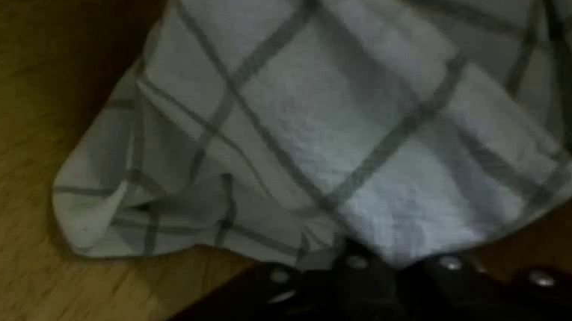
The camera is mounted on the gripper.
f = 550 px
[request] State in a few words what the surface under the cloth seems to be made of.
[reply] Wood, by the look of it
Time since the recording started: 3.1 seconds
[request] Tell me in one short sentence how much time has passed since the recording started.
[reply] 3.1 seconds have passed since the recording started.
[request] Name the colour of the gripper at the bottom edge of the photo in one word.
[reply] Black
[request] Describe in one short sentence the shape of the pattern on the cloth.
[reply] The pattern is a grid of crossing lines that form squares and rectangles.
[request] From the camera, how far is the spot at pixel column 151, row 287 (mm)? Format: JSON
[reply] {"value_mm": 234}
